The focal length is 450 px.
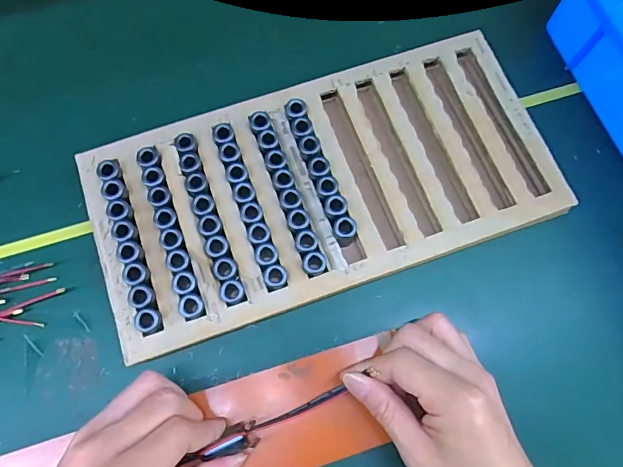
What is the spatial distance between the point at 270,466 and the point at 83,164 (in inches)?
10.68

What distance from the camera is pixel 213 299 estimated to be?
32.6 cm

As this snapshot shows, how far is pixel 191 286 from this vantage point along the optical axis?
324 mm

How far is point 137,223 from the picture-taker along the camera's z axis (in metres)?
0.35

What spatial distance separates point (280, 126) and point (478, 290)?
0.683 feet

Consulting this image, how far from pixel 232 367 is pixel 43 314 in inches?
6.01

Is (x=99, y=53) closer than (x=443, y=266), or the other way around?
(x=443, y=266)

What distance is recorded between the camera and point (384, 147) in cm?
38.8

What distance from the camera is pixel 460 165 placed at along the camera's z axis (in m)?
0.36

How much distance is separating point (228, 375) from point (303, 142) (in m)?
0.19

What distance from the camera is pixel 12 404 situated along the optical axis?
32.6 cm

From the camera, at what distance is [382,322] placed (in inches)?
14.17

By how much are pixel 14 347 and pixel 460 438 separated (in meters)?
0.32

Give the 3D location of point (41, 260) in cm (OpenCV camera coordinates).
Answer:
(-21.8, 2.2, 35.8)

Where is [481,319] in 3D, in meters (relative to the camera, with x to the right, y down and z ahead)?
(0.135, 0.069, 0.363)

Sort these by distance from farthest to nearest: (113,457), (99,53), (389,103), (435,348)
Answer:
1. (99,53)
2. (389,103)
3. (435,348)
4. (113,457)

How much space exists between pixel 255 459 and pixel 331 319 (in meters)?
0.11

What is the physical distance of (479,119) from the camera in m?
0.37

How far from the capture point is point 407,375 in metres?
0.29

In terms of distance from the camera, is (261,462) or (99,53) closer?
(261,462)

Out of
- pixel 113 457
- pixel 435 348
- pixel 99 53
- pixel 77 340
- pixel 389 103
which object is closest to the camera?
pixel 113 457

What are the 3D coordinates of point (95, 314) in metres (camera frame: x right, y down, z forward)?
(-0.169, 0.063, 0.347)
